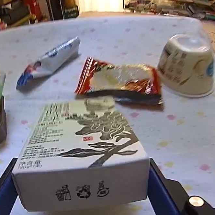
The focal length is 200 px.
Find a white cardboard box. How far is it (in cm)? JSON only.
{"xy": [80, 154], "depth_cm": 10.2}
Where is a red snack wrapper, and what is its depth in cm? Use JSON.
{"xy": [119, 81], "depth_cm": 23.7}
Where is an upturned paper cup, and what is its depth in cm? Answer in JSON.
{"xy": [188, 69], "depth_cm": 20.8}
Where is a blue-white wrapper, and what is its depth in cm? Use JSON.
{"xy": [48, 62], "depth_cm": 29.2}
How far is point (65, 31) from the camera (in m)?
0.391
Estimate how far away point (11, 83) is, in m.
0.297
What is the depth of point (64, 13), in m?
2.400
